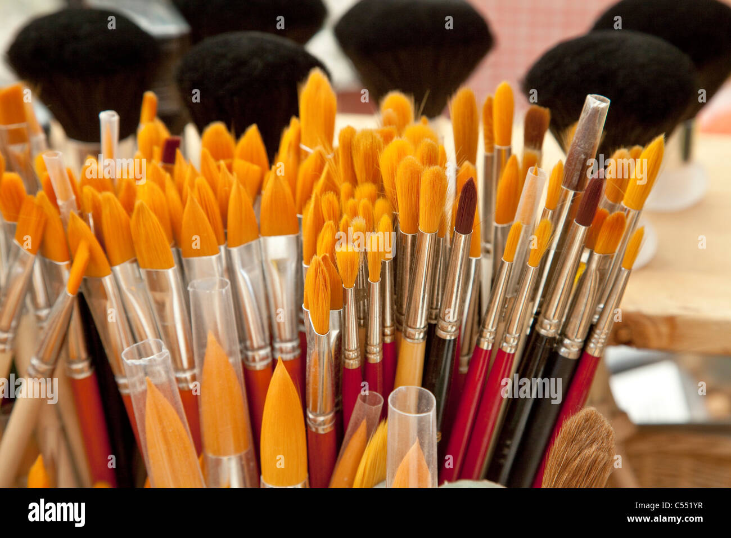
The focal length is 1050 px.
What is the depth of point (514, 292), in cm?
39.1
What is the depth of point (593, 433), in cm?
35.7
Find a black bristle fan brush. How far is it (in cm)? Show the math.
Location: (86, 71)
Opposite edges: (38, 18), (136, 128)
Size in the image = √((136 - 38)² + (128 - 18)²) = 147 px
Actual size ≈ 7.0 cm
Distance = focal length · actual size / size in the image = 1050 · 7.0 / 147 = 50.0 cm
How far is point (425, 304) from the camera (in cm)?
37.4
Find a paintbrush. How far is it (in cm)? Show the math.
Location: (249, 300)
Opposite edges: (236, 182), (258, 443)
Size in the image = √((258 - 236)² + (443 - 182)²) = 262 px
Actual size ≈ 9.9 cm
Distance = focal length · actual size / size in the image = 1050 · 9.9 / 262 = 39.7 cm
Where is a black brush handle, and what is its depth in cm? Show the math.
Location: (519, 408)
Opposite edges: (496, 480), (541, 333)
Size in the image = √((541 - 496)² + (480 - 333)²) = 154 px
Actual size ≈ 5.8 cm
Distance = focal length · actual size / size in the image = 1050 · 5.8 / 154 = 39.5 cm
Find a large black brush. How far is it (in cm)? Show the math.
Location: (618, 78)
Opposite edges: (524, 81), (695, 89)
Size in the image = √((695 - 524)² + (89 - 81)²) = 171 px
Actual size ≈ 7.4 cm
Distance = focal length · actual size / size in the image = 1050 · 7.4 / 171 = 45.4 cm
